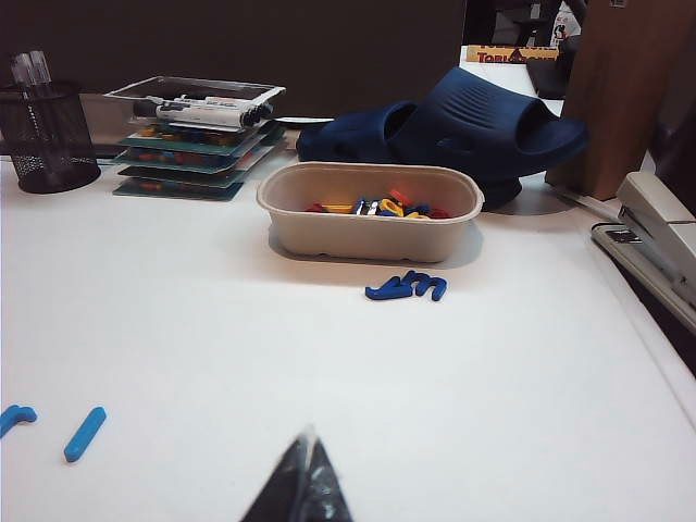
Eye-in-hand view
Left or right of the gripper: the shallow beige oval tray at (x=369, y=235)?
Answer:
right
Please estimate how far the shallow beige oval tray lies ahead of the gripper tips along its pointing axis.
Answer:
~28.6 cm
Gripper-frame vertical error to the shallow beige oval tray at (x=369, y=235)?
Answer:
down 10.9 cm
